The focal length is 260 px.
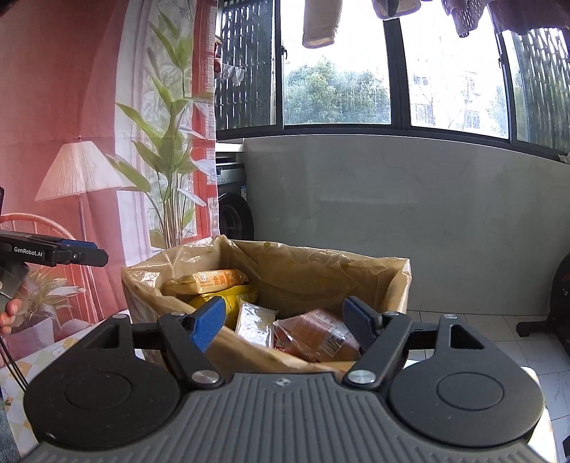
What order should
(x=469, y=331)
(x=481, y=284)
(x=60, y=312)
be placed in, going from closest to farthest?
(x=469, y=331) < (x=60, y=312) < (x=481, y=284)

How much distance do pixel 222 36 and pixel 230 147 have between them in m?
1.044

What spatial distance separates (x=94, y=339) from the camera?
65 mm

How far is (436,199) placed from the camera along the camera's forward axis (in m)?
1.230

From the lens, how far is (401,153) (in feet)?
4.078

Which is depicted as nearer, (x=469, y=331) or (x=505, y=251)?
(x=469, y=331)

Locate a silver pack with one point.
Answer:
[254,322]

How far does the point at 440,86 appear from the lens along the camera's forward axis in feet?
3.801

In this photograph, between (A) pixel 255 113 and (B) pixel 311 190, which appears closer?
(B) pixel 311 190

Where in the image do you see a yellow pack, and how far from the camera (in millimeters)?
[234, 297], 354 millimeters

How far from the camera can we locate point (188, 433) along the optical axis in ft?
0.124

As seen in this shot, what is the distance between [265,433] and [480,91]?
70.36 inches

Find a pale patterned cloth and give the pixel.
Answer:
[42,360]

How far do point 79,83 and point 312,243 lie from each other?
1380 millimetres

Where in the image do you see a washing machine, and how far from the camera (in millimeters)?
(233, 203), 1394 millimeters

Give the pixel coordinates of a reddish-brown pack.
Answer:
(313, 337)

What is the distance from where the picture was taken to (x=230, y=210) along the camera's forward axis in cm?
140.1

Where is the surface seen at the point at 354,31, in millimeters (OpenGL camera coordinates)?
(441, 1259, -1234)

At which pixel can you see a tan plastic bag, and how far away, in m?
(320, 264), 0.349 m

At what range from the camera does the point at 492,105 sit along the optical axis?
3.472 feet

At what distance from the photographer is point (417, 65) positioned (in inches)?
46.15

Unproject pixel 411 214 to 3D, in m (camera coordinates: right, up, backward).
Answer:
(0.687, 0.112, -1.302)

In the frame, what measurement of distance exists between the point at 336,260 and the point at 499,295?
1.548 meters
